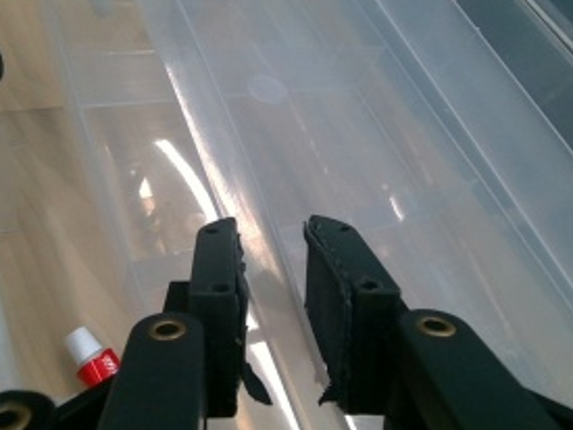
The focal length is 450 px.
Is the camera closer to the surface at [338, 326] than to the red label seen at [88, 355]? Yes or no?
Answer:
Yes
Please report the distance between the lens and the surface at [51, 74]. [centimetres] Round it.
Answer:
32 centimetres
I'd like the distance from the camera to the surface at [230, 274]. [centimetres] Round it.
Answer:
8 centimetres
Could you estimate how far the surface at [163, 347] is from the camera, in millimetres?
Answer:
63 millimetres
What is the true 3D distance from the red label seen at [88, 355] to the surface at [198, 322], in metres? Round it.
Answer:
0.18 metres
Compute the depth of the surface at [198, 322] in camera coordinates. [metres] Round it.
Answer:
0.07 metres
